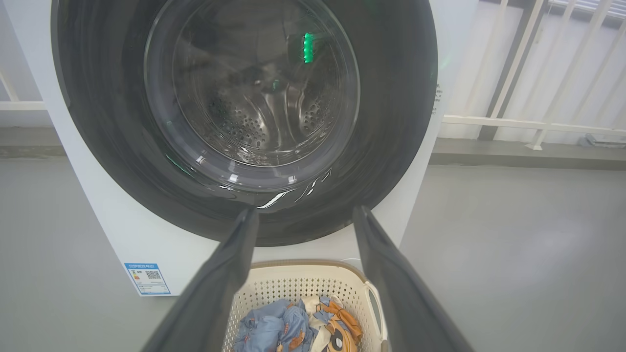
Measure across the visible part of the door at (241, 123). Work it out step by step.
Actual size ≈ 48.1 cm
Edge pixels: (74, 123), (428, 123)
Apparent size = 428 - 74 = 354 px
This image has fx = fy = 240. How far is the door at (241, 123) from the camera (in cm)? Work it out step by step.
Distance = focal length × actual size / apparent size = 240 × 48.1 / 354 = 32.6 cm
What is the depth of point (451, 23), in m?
0.316
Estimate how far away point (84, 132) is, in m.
0.315
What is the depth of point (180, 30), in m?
0.303
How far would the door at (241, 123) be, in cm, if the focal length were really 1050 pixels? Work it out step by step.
Distance = focal length × actual size / apparent size = 1050 × 48.1 / 354 = 142.7 cm
